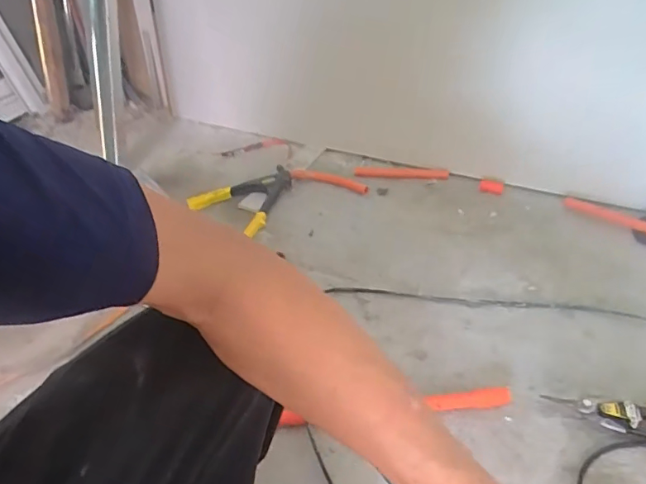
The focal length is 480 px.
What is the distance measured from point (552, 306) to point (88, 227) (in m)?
0.799

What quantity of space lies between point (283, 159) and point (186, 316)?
1.117 metres

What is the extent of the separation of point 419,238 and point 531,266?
0.761ft

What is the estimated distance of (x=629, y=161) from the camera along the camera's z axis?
1.011m

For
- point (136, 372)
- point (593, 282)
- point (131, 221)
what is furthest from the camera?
point (593, 282)

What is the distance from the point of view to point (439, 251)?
0.984 m

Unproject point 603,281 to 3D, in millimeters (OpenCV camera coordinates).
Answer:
(494, 69, 839)

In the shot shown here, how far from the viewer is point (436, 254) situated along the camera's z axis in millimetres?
974

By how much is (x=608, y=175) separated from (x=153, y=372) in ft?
3.500

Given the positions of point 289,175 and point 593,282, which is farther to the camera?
point 289,175

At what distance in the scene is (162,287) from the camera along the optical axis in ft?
0.925

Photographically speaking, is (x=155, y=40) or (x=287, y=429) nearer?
(x=287, y=429)

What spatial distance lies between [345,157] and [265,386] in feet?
3.728

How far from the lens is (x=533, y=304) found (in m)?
0.838

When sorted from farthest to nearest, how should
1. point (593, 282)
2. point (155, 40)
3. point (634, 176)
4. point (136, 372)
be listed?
point (155, 40), point (634, 176), point (593, 282), point (136, 372)

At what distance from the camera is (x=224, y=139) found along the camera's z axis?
1585mm

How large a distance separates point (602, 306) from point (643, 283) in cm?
8.4

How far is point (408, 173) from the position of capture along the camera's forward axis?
1224 millimetres

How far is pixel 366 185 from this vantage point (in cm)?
121.4

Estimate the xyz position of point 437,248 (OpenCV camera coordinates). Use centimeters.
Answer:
(24.0, 1.3, 99.3)

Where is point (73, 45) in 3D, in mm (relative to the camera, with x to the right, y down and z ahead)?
(-966, -760, 1837)

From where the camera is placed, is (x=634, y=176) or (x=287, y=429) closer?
(x=287, y=429)

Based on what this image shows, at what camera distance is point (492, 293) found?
2.877 ft
